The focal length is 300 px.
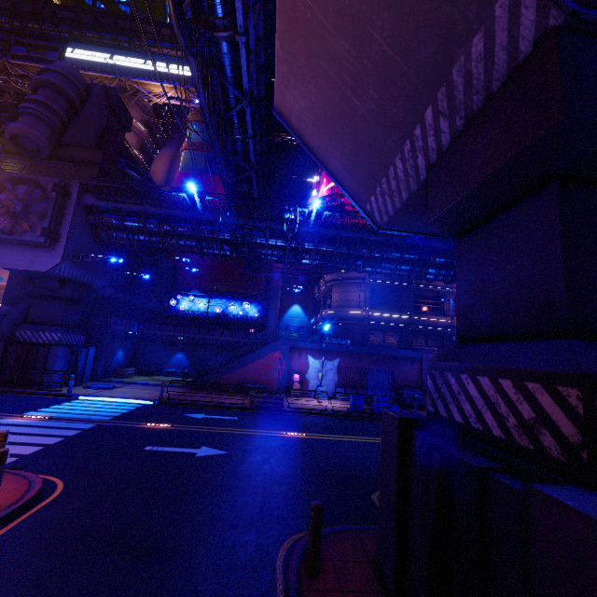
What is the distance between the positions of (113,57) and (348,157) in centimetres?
5339

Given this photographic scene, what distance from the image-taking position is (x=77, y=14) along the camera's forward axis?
134 ft

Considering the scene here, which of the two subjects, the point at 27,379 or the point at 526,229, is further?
the point at 27,379

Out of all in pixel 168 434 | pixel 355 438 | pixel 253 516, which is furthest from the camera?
pixel 355 438

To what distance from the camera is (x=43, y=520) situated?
6.10 m

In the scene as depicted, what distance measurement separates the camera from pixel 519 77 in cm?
379

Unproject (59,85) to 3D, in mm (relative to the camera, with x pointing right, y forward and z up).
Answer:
(-18812, 23469, 16758)

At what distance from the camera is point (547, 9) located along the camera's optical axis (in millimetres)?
3305

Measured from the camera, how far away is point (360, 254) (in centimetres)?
2227

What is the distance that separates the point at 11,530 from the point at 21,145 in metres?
27.9

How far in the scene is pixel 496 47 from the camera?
3.87 meters

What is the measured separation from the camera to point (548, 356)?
316 centimetres

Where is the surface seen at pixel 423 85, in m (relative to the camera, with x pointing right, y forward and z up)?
(2.07, 4.96, 3.55)

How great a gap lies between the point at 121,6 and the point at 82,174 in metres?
81.5

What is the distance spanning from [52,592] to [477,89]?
31.9 feet

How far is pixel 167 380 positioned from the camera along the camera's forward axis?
27844mm

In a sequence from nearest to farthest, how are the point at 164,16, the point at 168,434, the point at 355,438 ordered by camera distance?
the point at 168,434 → the point at 355,438 → the point at 164,16

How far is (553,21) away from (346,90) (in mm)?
3770

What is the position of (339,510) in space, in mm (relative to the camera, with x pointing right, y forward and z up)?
(1023, 7523, -5349)

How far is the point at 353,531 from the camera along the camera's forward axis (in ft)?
20.8

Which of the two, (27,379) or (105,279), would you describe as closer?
(27,379)

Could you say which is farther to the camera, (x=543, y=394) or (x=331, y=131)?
(x=331, y=131)

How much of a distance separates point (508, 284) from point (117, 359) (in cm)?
3077
